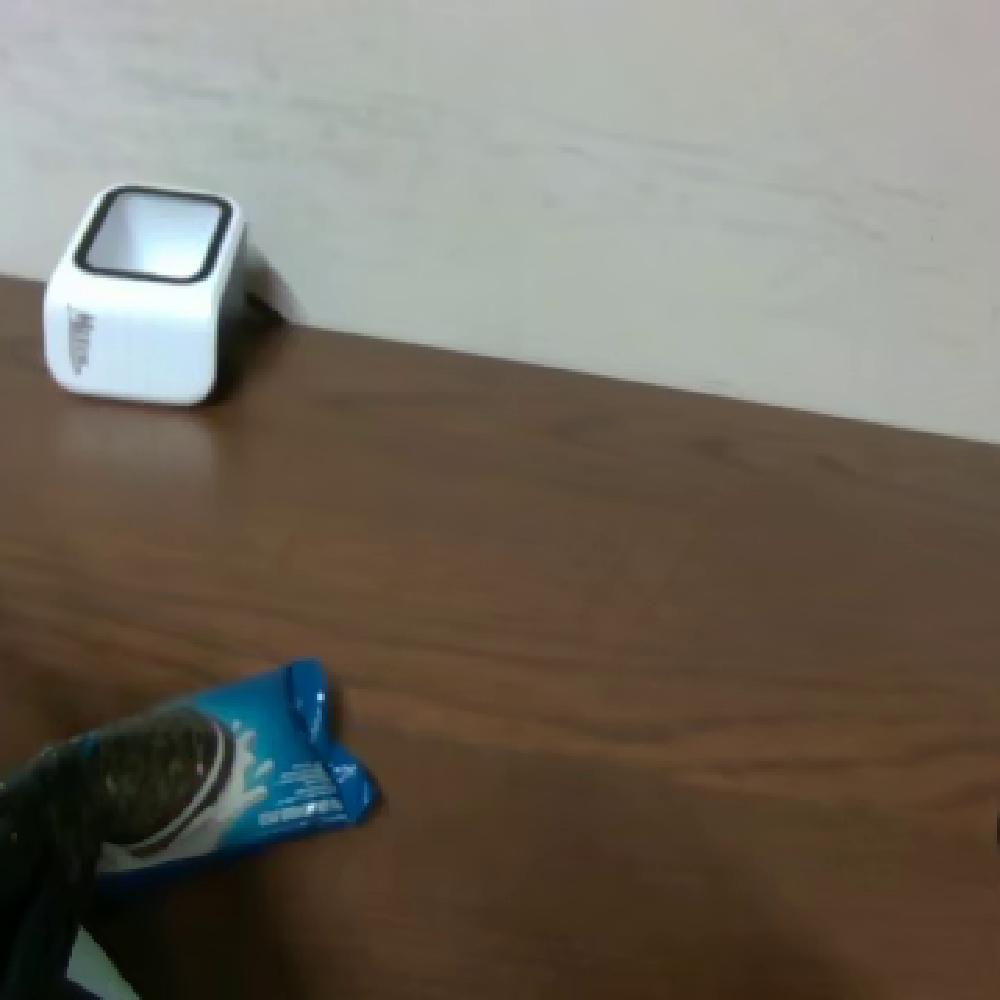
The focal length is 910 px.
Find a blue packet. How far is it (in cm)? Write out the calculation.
Location: (226, 776)
Opposite edges: (200, 692), (241, 851)
Size in pixels = sqrt((241 - 200)^2 + (851 - 692)^2) = 164 px
True size: about 4.7 cm
Distance = focal length * true size / size in pixels = 910 * 4.7 / 164 = 26.1 cm
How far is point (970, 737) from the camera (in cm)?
35.9
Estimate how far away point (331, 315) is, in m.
0.606
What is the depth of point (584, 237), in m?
0.570
